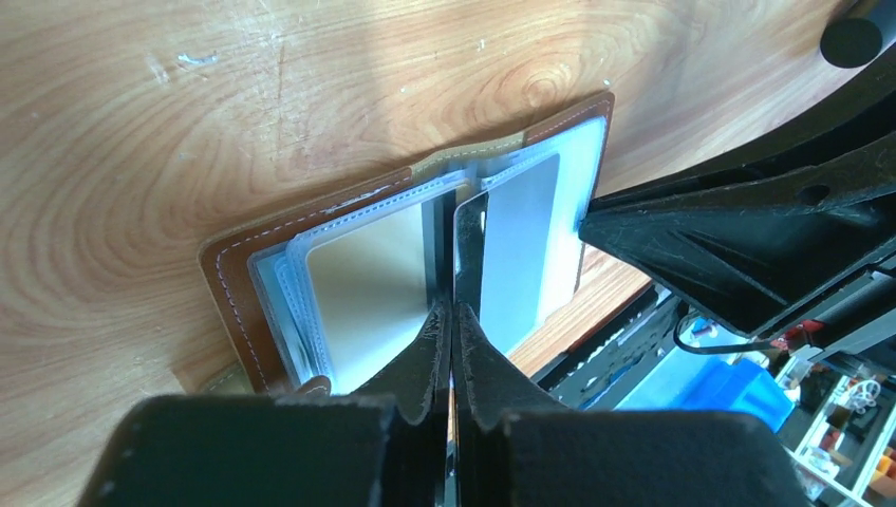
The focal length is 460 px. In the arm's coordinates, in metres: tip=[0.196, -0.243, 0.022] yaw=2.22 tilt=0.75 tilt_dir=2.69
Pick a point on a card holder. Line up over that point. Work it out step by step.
Card holder: at (262, 261)
Where the gripper would land: (420, 286)
Offset right in the image ≈ -0.051 m
Offset up in the image ≈ 0.035 m
Image right, in the arm's axes = (cos(yaw), sin(yaw)) = (cos(2.22), sin(2.22)) = (-0.605, 0.797)
Image up, in the arm's axes = (-sin(yaw), cos(yaw)) = (-0.797, -0.605)
Move = offset right × image right + offset up × image up = -0.051 × (-0.605, 0.797) + 0.035 × (-0.797, -0.605) = (0.003, -0.062) m
Goal = tip + move = (0.196, -0.243) + (0.003, -0.062) = (0.199, -0.305) m
Length of the move = √(0.003² + (-0.062)²) = 0.062 m
Lined up to begin with (within 0.02 m)? 0.062 ≥ 0.02, so no
